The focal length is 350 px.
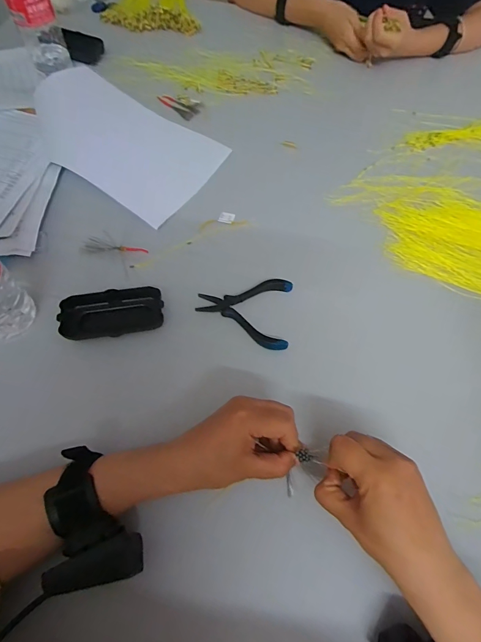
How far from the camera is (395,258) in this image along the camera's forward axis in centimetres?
47.7

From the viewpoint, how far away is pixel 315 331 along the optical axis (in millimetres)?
424

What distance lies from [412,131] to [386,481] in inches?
23.47

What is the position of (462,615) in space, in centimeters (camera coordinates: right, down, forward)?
(14.9, 19.6, 23.4)

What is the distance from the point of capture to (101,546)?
0.906 ft

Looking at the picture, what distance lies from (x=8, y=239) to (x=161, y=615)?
44.4 centimetres

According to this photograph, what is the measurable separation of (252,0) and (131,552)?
985 millimetres

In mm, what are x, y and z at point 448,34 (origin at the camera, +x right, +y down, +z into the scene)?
(405, -557, 682)

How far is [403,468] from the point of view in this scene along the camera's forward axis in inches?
10.49

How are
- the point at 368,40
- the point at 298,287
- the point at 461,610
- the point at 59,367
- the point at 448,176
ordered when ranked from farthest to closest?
the point at 368,40
the point at 448,176
the point at 298,287
the point at 59,367
the point at 461,610

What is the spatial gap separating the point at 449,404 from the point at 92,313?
0.412 metres

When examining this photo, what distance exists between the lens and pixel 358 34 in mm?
653

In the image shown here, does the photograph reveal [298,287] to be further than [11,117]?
No

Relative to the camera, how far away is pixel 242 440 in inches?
11.20

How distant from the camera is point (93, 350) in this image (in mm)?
386

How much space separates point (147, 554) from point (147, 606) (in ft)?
0.137

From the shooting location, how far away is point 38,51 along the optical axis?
0.583 meters

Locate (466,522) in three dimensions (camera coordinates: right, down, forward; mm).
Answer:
(218, 195, 338)

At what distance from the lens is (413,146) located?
0.591m

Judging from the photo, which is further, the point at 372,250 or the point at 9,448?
the point at 372,250

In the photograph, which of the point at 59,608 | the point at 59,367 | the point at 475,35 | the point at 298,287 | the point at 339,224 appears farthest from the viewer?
the point at 475,35

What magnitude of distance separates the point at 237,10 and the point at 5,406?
34.28 inches

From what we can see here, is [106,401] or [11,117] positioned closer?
[106,401]
